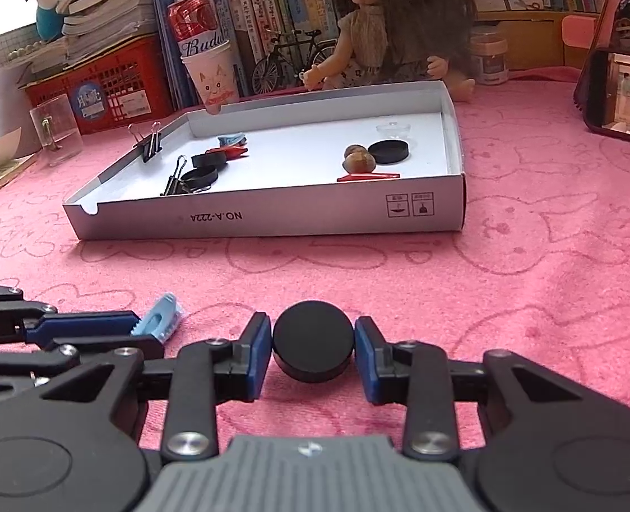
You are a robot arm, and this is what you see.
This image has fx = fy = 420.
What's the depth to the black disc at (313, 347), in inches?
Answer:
The black disc at (313, 347) sits about 5.7 in away.
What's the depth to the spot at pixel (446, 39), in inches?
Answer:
The spot at pixel (446, 39) sits about 15.9 in away.
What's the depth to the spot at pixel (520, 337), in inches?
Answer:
The spot at pixel (520, 337) sits about 6.3 in away.
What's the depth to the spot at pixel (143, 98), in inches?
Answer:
The spot at pixel (143, 98) sits about 25.5 in away.
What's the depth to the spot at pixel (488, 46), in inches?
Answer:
The spot at pixel (488, 46) sits about 16.9 in away.
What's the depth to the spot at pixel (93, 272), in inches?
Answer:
The spot at pixel (93, 272) sits about 10.6 in away.
